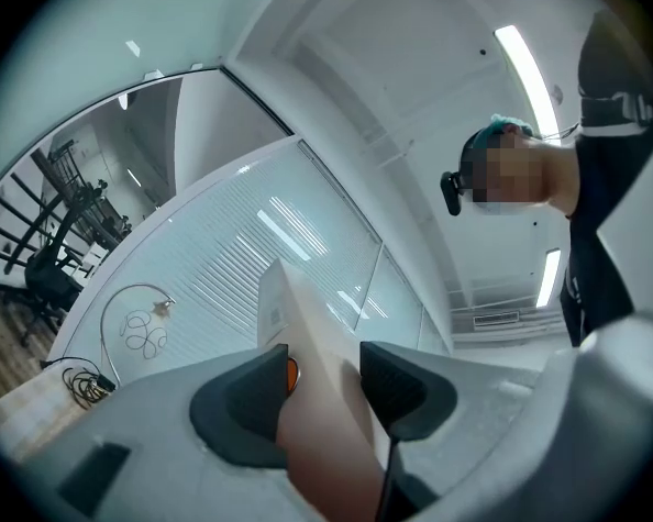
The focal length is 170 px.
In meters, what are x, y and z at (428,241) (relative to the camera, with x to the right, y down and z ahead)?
(1.564, -0.309, 2.328)

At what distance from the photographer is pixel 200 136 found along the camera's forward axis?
0.957 meters

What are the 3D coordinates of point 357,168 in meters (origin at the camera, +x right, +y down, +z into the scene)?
(0.302, -0.892, 1.474)

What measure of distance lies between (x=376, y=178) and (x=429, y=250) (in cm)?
149.6

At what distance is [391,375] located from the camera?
0.064 m

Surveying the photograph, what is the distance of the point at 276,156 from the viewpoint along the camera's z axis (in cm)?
89.4

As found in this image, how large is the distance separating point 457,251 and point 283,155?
2648mm

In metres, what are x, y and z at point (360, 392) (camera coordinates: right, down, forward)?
(0.021, 0.081, 0.084)

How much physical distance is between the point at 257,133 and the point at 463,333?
4.528 m

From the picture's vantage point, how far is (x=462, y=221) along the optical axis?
184.3 centimetres

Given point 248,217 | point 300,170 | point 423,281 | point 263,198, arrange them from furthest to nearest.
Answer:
point 423,281
point 300,170
point 263,198
point 248,217

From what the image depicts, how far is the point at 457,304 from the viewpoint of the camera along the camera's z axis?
9.478 feet

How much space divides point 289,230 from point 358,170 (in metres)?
1.076

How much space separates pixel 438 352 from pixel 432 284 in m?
1.085

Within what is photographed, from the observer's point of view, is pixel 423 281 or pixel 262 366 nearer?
pixel 262 366

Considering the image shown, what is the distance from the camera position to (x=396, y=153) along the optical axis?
5.471 ft

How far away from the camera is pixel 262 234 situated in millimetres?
743

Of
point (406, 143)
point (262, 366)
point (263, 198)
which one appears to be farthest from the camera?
point (406, 143)

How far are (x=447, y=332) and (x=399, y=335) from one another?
2.192 metres

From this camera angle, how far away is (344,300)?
3.290 ft

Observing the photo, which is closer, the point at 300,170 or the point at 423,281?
the point at 300,170

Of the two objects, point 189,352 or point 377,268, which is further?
point 377,268

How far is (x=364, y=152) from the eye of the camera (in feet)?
5.556
